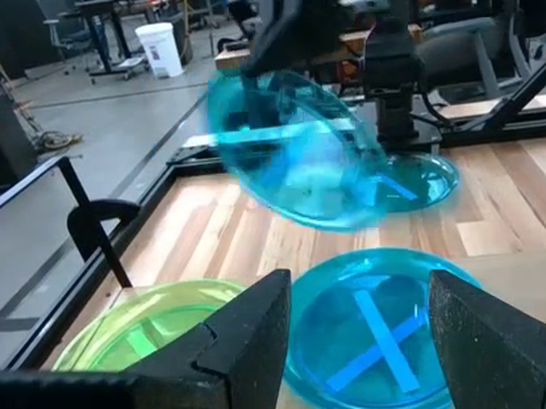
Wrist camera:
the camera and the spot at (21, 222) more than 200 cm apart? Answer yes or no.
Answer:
Yes
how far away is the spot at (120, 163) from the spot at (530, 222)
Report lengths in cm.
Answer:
Roughly 303.6 cm
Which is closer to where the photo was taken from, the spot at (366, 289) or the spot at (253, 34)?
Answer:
The spot at (366, 289)
